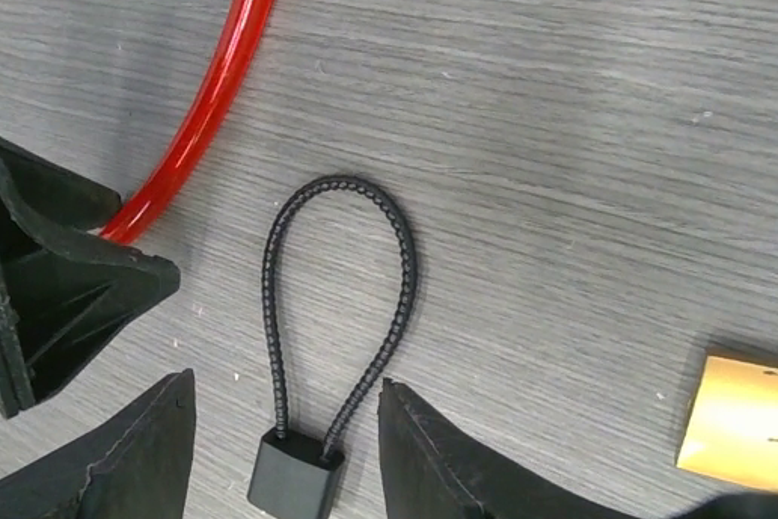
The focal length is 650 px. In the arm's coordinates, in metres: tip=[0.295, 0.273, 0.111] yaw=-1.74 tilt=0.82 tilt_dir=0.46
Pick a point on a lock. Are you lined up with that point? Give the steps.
Lock: pixel (762, 417)
Where the gripper would land if lowered straight down: (431, 307)
Offset right in the image ≈ 0.099 m
Offset up in the image ≈ -0.016 m
Image right, in the arm's axes = (cos(yaw), sin(yaw)) = (cos(-1.74), sin(-1.74)) = (-0.168, -0.986)
Image up, in the arm's axes = (-sin(yaw), cos(yaw)) = (0.986, -0.168)
Move = offset right × image right + offset up × image up = 0.099 × (-0.168, -0.986) + (-0.016) × (0.986, -0.168) = (-0.032, -0.095) m
Goal = tip + move = (0.295, 0.273) + (-0.032, -0.095) = (0.263, 0.178) m
Length of the move = √((-0.032)² + (-0.095)²) = 0.100 m
Lined up (within 0.02 m)? 0.100 ≥ 0.02, so no
